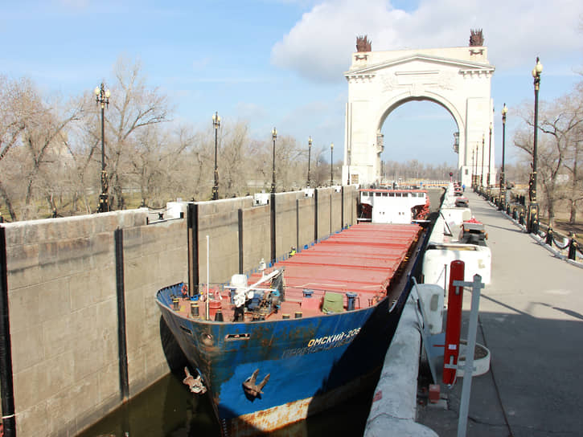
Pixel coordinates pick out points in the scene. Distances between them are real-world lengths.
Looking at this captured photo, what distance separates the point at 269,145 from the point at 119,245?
6294 centimetres

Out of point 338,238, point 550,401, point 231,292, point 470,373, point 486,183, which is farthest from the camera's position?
point 486,183

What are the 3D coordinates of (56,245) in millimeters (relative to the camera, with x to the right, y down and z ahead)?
(-4511, 518, 8979)

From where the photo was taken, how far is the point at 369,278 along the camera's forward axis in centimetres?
1364

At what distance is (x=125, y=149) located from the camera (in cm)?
3166

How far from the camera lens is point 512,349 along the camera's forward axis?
6.69 metres

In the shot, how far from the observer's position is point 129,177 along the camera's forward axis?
3282cm

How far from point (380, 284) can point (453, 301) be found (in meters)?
8.70

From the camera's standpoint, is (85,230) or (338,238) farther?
(338,238)

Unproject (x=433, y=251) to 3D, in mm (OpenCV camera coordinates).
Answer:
(3088, 712, 10470)

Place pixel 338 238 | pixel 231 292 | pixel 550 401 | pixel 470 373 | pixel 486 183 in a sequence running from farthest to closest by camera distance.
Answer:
pixel 486 183, pixel 338 238, pixel 231 292, pixel 550 401, pixel 470 373

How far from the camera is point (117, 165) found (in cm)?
3098

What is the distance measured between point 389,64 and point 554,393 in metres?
66.8

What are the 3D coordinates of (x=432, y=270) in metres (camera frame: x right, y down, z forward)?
(3.04, 1.12, 10.37)

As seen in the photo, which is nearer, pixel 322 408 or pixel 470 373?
pixel 470 373

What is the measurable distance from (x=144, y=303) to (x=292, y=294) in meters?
3.64

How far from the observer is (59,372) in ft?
29.1

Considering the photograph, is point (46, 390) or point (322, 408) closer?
point (46, 390)

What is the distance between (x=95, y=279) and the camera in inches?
391

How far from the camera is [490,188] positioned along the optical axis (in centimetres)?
5877

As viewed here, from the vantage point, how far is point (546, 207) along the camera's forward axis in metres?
58.4

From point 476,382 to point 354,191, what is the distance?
34.4 m

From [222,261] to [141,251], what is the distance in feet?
14.6
